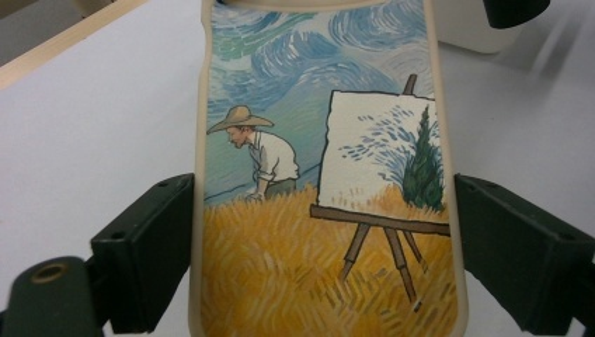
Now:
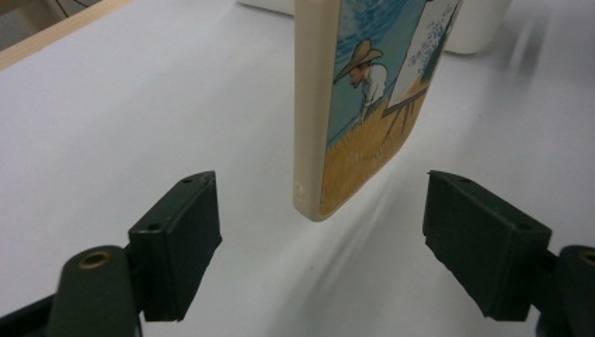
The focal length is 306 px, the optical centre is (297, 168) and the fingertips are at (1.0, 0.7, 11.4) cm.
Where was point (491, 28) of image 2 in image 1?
[514, 28]
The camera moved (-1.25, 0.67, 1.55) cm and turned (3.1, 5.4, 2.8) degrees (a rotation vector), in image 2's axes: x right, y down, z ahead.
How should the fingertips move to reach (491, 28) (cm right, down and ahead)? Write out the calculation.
Match in image 1: (514, 28)
Lens distortion: small
Corrected for the turn = (514, 28) rotated by (-3.1, -5.4, -2.8) degrees = (463, 46)
Parallax in x = 463 − 491 = -28 px
Pixels from centre = 463 − 297 = 166 px
Depth = (focal length × move right − pixels from centre × move ahead) / parallax = (306 × (-1.25) − 166 × 1.55) / (-28) = (-382.5 − 257.3) / (-28) = -639.8 / (-28) = 22.8 cm
Right of the camera ≈ 14.7 cm
Down from the camera ≈ -10.6 cm
From the fingertips = (right, down, depth) − fingertips = (14.7, -10.6, 22.8) − (1.0, 0.7, 11.4) = (13.7, -11.3, 11.4) cm
Between the fingers? no
